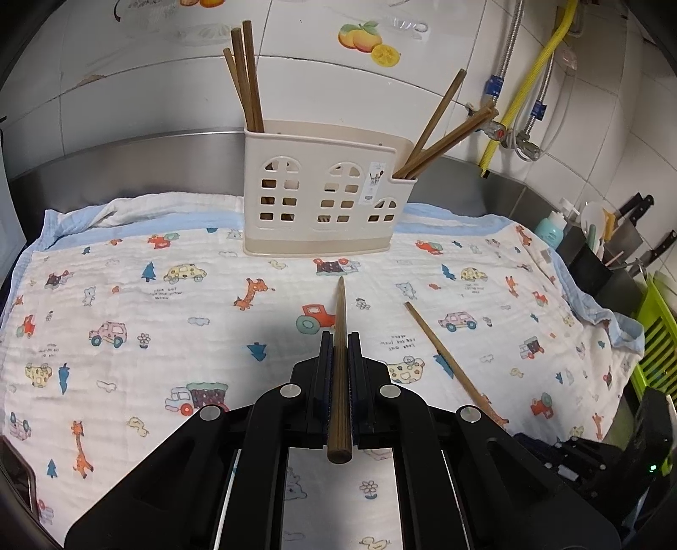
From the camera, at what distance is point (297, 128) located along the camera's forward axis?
9.86 inches

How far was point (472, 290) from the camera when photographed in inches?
12.96

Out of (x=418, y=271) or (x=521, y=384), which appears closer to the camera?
(x=521, y=384)

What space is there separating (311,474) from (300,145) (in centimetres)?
26.4

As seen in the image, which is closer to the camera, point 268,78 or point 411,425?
point 411,425

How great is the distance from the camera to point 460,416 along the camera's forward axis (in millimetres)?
62

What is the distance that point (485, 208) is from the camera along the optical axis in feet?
1.745

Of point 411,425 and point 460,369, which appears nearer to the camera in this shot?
point 411,425

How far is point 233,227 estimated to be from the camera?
317 millimetres

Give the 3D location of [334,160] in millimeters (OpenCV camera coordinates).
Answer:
(-7, -106, 229)

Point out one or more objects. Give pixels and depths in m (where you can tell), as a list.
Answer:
- teal bottle [550, 228]: 0.423 m
- cream utensil holder [321, 190]: 0.251 m
- yellow hose [532, 80]
- green rack [656, 339]
- brown chopstick [340, 339]

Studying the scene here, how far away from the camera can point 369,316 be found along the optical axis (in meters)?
0.260

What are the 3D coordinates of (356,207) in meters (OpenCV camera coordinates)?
(0.016, -0.072, 0.280)

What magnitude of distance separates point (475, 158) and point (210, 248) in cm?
51.1

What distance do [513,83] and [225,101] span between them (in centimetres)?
52.5

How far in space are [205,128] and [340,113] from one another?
0.197 meters

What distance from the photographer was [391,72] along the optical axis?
30.0cm

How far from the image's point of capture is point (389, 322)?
261mm
